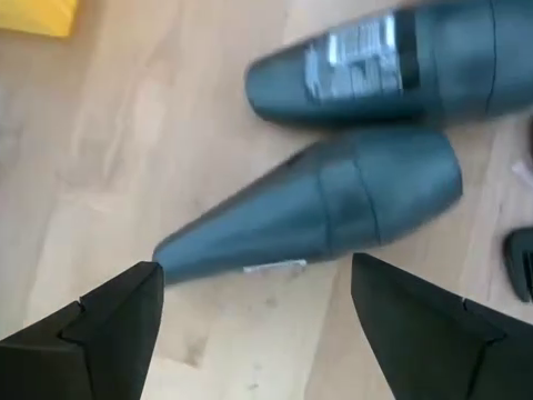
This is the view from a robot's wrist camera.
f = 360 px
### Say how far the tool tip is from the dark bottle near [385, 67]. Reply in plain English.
Approximately 79mm.

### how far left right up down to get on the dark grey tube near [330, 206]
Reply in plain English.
Roughly 26mm right and 14mm up.

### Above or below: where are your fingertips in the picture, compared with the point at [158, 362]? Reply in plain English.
The fingertips appear above the point at [158, 362] in the picture.

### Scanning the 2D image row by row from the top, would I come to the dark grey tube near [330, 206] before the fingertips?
Yes.

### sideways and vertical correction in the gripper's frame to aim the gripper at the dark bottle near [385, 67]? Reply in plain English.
Move the gripper 44mm right and 57mm up.

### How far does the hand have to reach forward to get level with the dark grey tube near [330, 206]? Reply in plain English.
15mm from the fingertips.

